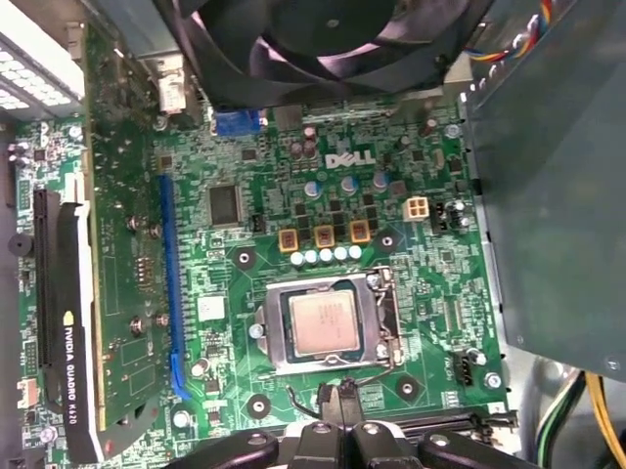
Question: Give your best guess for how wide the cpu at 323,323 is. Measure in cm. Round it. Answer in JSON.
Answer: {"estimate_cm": 3}

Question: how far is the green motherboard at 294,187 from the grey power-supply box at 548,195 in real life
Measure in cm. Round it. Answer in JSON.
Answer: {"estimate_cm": 12}

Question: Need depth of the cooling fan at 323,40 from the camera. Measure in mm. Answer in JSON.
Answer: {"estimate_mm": 121}

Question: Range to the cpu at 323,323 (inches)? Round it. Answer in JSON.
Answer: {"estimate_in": 8}

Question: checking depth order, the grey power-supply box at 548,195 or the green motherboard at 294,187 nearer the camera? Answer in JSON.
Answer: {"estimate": "grey power-supply box"}

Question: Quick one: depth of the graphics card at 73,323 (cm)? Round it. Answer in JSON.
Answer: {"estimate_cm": 13}

